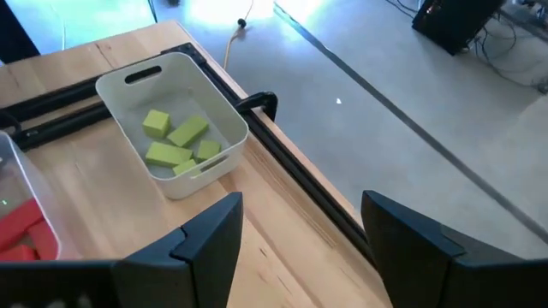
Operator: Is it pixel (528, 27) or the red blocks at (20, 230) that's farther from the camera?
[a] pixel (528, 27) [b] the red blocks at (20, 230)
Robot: a
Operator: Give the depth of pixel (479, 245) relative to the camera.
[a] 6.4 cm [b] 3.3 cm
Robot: a
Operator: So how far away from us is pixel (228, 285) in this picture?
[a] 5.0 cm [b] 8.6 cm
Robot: b
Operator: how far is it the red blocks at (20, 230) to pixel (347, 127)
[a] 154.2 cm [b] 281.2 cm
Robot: a
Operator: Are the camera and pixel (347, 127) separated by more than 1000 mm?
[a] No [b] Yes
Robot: b
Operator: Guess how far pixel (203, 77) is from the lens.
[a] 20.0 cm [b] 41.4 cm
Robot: b
